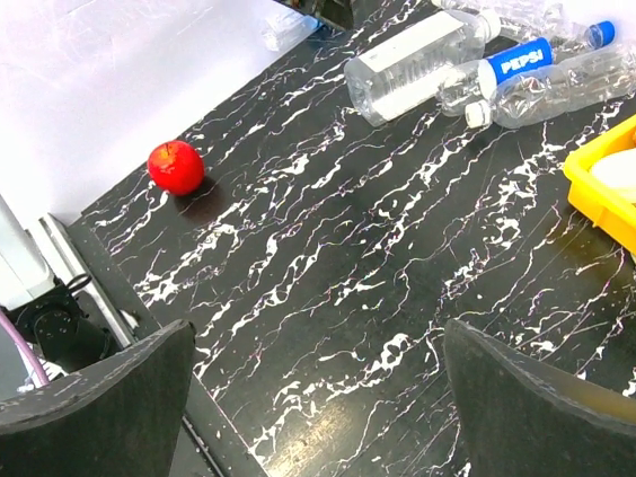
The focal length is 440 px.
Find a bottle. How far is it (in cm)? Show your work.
Position in the image: (395, 76)
Endpoints: (352, 100), (498, 19)
Size in pixels = sqrt((498 - 352)^2 + (100 - 19)^2) = 167 px
Real size: about 23.9 cm
Distance from the camera = focal length * real size / size in pixels = 440 * 23.9 / 167 = 63.0 cm
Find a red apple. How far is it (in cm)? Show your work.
Position in the image: (175, 164)
Endpoints: (156, 148), (196, 187)
Size in pixels = sqrt((196 - 156)^2 + (187 - 148)^2) = 56 px
Real size: about 7.7 cm
Distance from the camera = focal length * real size / size in pixels = 440 * 7.7 / 56 = 60.5 cm
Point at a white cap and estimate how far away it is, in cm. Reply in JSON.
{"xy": [477, 113], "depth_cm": 55.5}
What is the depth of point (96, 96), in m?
0.680
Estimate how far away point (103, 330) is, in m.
0.555
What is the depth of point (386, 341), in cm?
48.1
